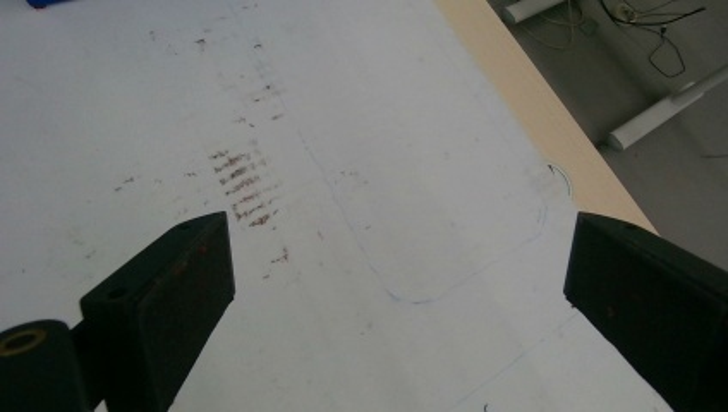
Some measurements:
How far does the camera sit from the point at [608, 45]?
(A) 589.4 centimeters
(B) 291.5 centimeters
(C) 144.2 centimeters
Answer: C
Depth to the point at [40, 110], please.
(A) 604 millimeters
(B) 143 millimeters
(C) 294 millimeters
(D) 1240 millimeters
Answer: C
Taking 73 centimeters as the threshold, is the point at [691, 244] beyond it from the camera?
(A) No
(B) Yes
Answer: B
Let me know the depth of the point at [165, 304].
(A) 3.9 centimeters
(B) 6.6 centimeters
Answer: B
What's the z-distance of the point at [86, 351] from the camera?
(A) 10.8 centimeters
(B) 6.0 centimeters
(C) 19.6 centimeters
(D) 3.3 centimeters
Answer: B
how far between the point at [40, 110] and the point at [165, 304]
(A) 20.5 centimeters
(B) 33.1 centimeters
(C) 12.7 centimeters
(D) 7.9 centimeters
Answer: B
